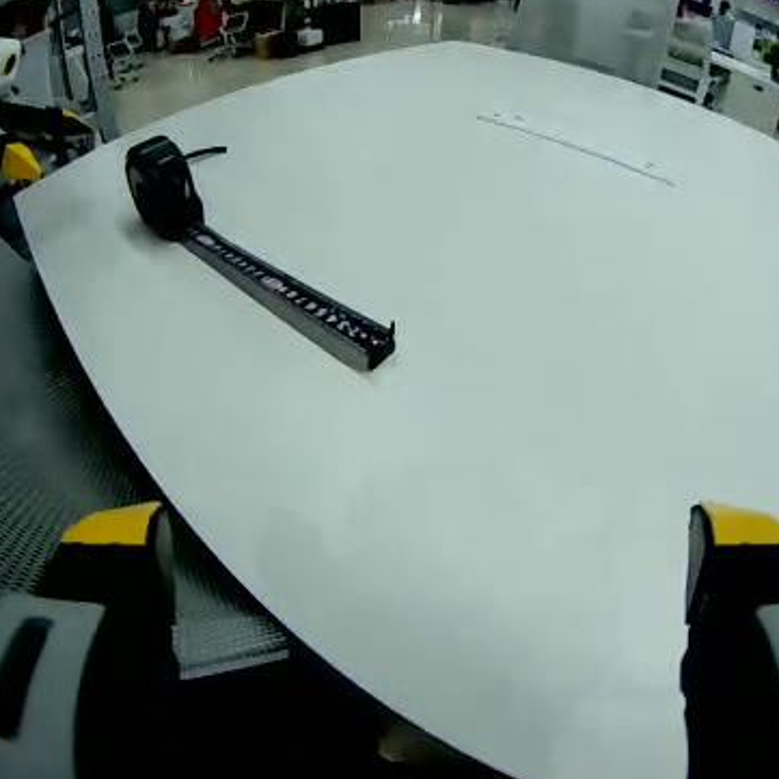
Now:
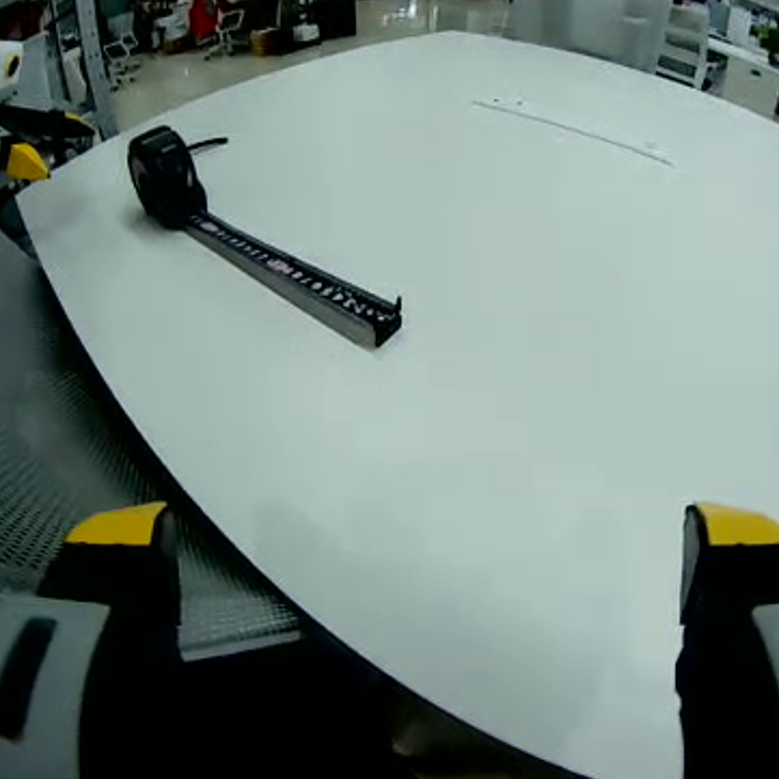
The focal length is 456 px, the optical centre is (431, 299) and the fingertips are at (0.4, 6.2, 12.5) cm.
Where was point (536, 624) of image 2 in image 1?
[526, 642]
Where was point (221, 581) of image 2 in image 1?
[212, 603]
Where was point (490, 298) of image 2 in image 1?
[486, 321]
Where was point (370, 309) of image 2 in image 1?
[363, 332]
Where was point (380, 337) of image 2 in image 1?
[373, 361]
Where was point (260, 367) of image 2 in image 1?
[253, 388]
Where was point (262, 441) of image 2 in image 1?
[254, 463]
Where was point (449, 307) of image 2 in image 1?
[445, 326]
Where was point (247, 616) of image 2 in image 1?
[236, 637]
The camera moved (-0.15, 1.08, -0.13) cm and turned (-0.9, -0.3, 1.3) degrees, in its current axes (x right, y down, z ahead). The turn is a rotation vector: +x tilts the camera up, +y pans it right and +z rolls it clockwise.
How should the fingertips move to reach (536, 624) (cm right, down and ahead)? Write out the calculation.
In image 1: (526, 642)
Lens distortion: too large to triangulate
Depth: about 15.5 cm
Right of the camera: about 4.5 cm
Down from the camera: about 13.9 cm
From the fingertips = (right, down, depth) - fingertips = (4.5, 13.9, 15.5) - (0.4, 6.2, 12.5) = (4.1, 7.7, 3.0) cm
If I closed now, would that point be between the fingertips? no
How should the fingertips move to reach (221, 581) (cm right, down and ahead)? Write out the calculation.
In image 1: (212, 603)
Lens distortion: too large to triangulate
Depth: about 15.8 cm
Right of the camera: about -9.3 cm
Down from the camera: about 12.5 cm
From the fingertips = (right, down, depth) - fingertips = (-9.3, 12.5, 15.8) - (0.4, 6.2, 12.5) = (-9.7, 6.3, 3.3) cm
If I closed now, would that point be between the fingertips? no
